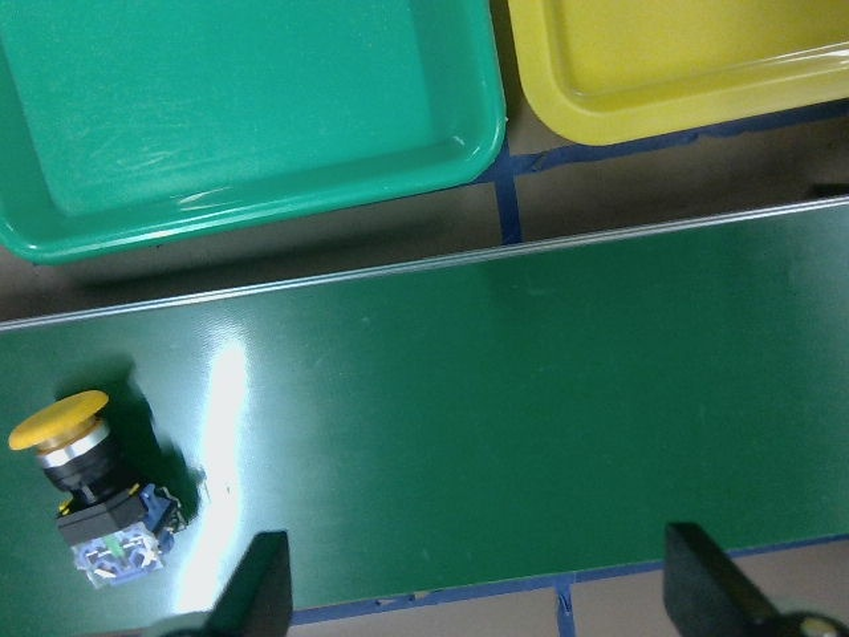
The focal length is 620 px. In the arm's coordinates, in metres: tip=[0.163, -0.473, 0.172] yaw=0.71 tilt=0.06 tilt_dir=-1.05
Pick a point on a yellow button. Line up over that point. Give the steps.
Yellow button: pixel (60, 421)
Where the gripper would land: (458, 411)
Gap right in the image ≈ -0.158 m
Gap up in the image ≈ 0.007 m
Image right, in the arm's axes = (cos(yaw), sin(yaw)) = (cos(0.71), sin(0.71)) = (0.758, 0.652)
Image up, in the arm's axes = (-sin(yaw), cos(yaw)) = (-0.652, 0.758)
Move = gap right * image right + gap up * image up = -0.158 * (0.758, 0.652) + 0.007 * (-0.652, 0.758) = (-0.124, -0.098) m
Goal = tip + move = (0.163, -0.473) + (-0.124, -0.098) = (0.039, -0.571) m
Length of the move = sqrt((-0.124)^2 + (-0.098)^2) = 0.158 m
Lined up to begin with (within 0.02 m)? 0.158 >= 0.02, so no
